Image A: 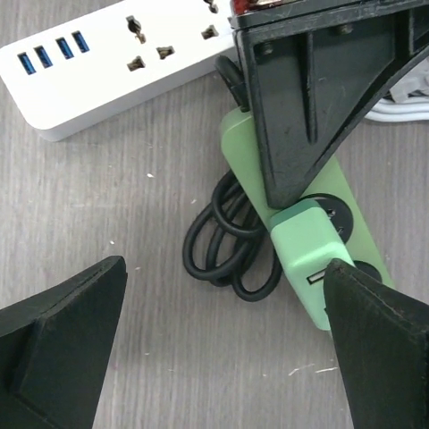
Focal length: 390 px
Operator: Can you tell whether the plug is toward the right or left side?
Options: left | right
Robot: right
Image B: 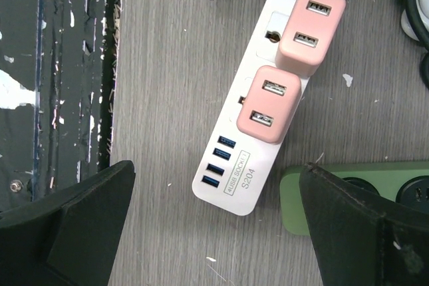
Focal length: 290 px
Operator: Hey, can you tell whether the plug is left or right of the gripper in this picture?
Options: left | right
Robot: right
